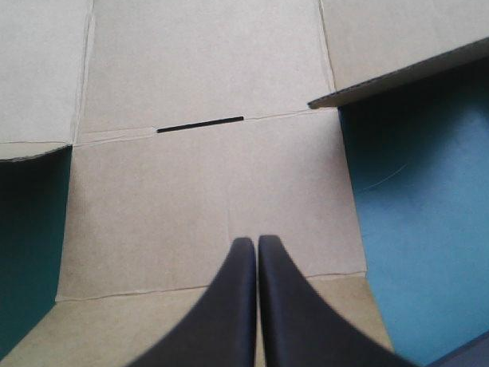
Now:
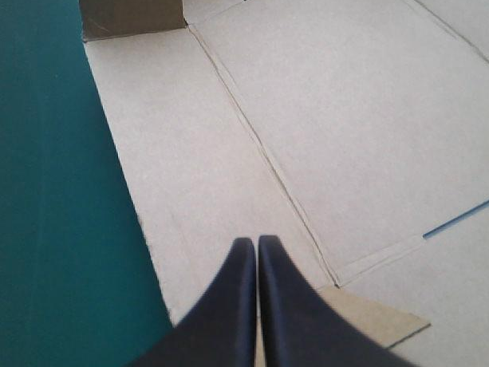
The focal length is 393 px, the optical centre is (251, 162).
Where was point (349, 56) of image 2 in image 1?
out of view
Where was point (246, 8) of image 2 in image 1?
out of view
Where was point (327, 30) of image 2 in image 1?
out of view
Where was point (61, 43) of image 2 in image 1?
out of view
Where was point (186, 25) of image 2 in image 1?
out of view
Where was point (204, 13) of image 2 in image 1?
out of view
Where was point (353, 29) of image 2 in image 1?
out of view
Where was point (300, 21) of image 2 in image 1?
out of view
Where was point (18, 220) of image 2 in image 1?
out of view
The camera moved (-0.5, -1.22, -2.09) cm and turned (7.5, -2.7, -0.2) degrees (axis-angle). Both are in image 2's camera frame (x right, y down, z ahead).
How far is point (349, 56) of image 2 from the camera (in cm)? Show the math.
Match in image 1: out of view, so can't triangulate
Estimated depth ≈ 31.2 cm
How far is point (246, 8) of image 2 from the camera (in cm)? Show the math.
Match in image 1: out of view, so can't triangulate
Estimated depth ≈ 35.5 cm
